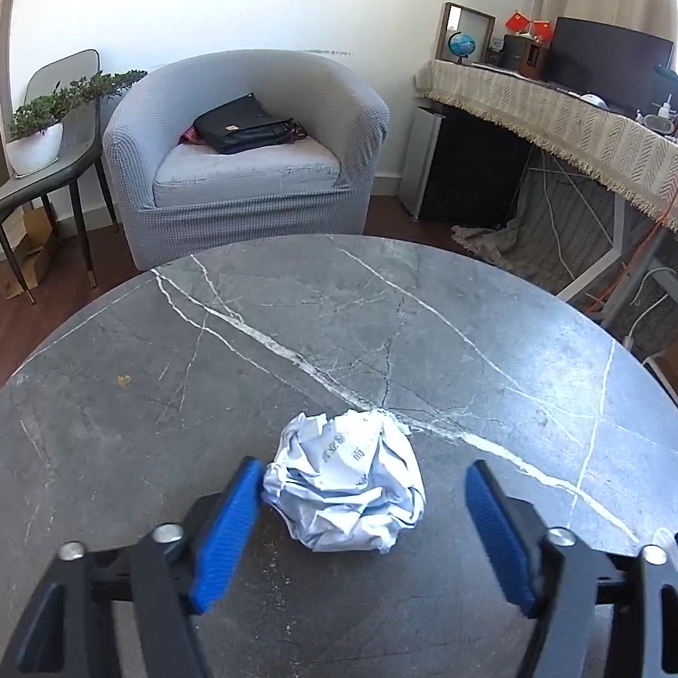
If the grey armchair seen at (x=249, y=156) were picked up and set down right beside the crumpled paper ball seen at (x=344, y=481), would it have moved mostly toward the camera or away from the camera? Answer: Toward the camera.
When a scanner sweeps this picture from top to bottom, does it reach the grey armchair seen at (x=249, y=156) earlier than the crumpled paper ball seen at (x=344, y=481)? Answer: Yes.
